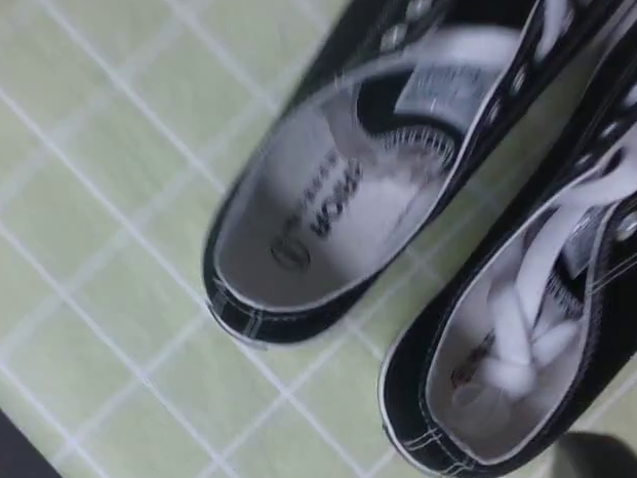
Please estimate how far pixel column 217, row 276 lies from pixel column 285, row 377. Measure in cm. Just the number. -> 8.9
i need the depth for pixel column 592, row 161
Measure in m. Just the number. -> 0.329
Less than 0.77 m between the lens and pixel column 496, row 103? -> Yep
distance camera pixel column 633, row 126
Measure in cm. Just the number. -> 33.4
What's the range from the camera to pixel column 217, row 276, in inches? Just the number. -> 12.3
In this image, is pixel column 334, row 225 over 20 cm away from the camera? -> Yep
